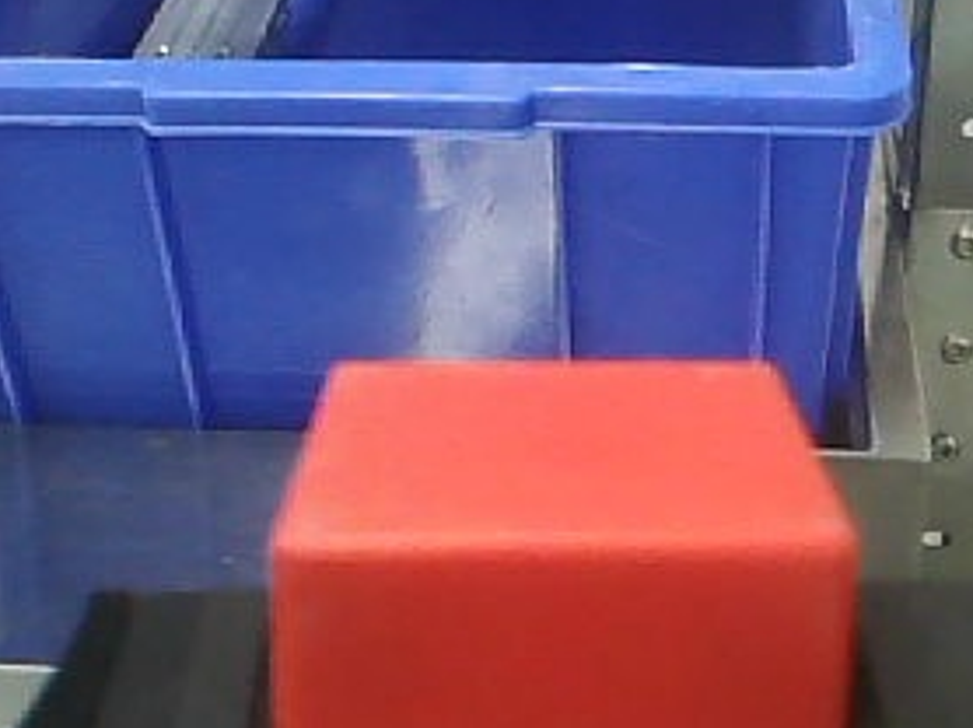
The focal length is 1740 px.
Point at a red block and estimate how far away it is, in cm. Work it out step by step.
Position in the image: (565, 582)
Endpoints: (274, 703), (848, 703)
Size in pixels = 848 − 274 = 574 px
True size ≈ 3.2 cm
Depth = focal length × true size / size in pixels = 1740 × 3.2 / 574 = 9.7 cm
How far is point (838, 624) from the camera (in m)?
0.096
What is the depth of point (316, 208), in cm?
55.0
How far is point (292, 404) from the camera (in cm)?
60.2
